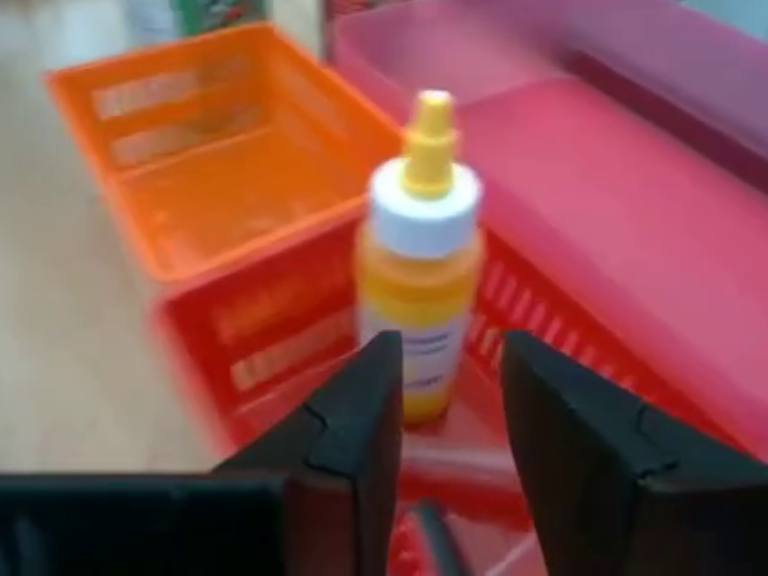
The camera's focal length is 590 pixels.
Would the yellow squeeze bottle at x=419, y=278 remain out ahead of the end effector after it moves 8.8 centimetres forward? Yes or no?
No.
